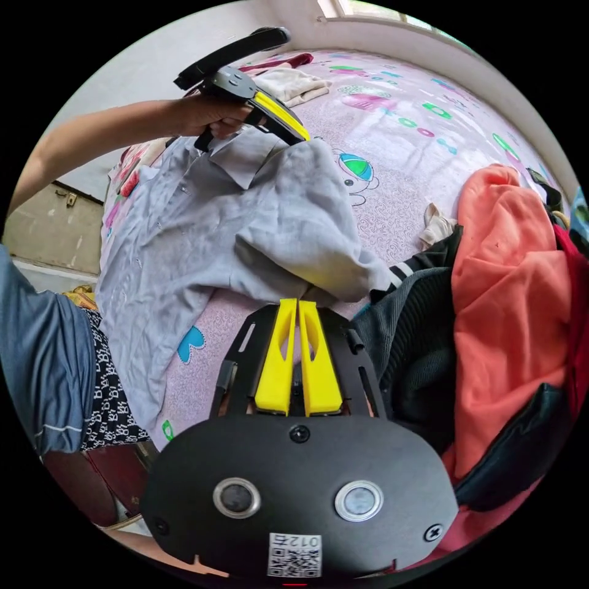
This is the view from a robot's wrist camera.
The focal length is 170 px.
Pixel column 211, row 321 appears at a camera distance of 256 millimeters.
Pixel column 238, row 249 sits 234 millimeters from the camera.
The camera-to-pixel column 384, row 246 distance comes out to 208 millimeters.
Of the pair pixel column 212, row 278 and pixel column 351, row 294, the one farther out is pixel column 212, row 278.
